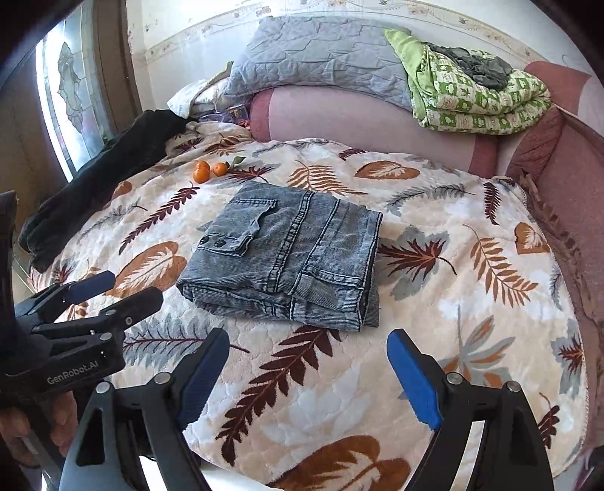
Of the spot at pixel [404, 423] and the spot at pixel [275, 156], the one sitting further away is the spot at pixel [275, 156].
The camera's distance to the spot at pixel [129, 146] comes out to 47.6 cm.
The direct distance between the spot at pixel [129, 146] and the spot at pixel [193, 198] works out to 38.0 cm.
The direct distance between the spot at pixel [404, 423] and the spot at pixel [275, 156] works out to 58.2 cm.
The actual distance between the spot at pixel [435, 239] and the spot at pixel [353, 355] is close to 22.6 cm.
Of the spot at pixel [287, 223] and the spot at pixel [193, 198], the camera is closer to the spot at pixel [287, 223].
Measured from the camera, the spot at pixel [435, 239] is 32.0 cm away.
